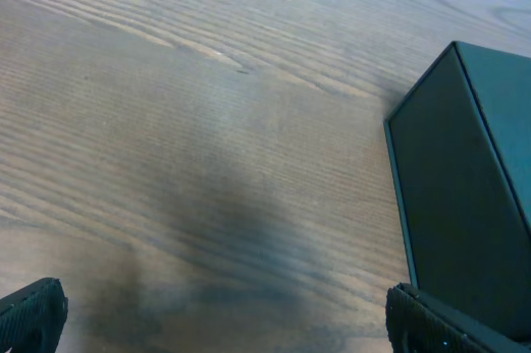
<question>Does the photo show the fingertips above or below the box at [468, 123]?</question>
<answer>Below</answer>
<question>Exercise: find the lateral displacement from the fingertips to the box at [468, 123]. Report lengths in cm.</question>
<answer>Right by 13.7 cm</answer>
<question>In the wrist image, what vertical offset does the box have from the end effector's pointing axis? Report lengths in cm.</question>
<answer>Up by 2.1 cm</answer>
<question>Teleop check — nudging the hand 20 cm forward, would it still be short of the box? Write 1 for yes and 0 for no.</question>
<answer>0</answer>
